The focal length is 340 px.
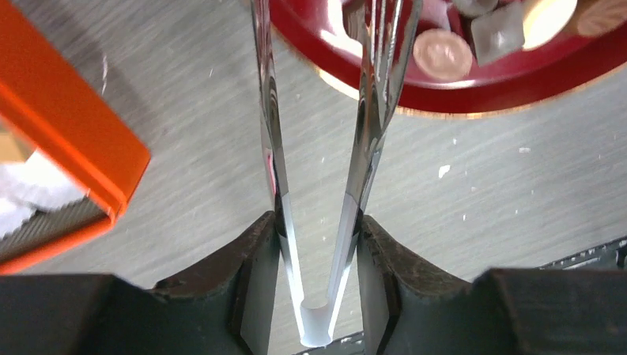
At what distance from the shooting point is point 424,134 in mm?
246

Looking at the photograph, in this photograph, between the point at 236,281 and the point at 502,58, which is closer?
the point at 236,281

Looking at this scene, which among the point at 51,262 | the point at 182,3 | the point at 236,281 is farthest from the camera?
the point at 51,262

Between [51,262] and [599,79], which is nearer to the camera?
[599,79]

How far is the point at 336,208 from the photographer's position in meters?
0.285

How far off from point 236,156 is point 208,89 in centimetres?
5.2

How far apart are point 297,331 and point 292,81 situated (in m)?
0.306

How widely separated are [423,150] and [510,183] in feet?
0.305

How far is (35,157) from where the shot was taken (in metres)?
0.222

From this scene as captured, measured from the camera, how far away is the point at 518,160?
26.9 cm

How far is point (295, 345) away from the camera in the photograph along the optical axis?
0.423m

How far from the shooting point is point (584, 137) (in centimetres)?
26.0

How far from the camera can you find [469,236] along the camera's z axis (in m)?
0.322

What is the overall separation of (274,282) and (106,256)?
236 millimetres

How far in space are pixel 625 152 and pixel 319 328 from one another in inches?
11.40

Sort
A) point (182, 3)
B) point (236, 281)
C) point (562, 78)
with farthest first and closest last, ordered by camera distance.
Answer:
point (562, 78), point (182, 3), point (236, 281)

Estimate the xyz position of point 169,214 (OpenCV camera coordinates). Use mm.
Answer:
(-114, 30, 274)

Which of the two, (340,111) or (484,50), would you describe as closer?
(484,50)

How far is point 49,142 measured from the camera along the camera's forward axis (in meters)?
0.166

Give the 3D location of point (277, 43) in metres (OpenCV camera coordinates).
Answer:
(-0.021, -0.078, 0.199)

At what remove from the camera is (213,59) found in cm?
20.2

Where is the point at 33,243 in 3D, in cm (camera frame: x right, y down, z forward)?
(-17.5, 4.1, 21.5)

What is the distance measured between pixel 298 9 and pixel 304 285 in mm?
259
